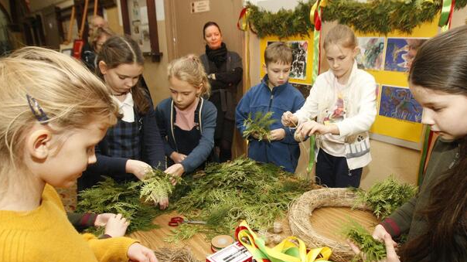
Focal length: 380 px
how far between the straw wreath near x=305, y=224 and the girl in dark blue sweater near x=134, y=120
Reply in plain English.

Roughly 88.5 centimeters.

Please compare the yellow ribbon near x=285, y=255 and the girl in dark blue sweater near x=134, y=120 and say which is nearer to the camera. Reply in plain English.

Should be the yellow ribbon.

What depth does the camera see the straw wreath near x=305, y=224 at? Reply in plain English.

It's roughly 115.3 centimeters from the lens.

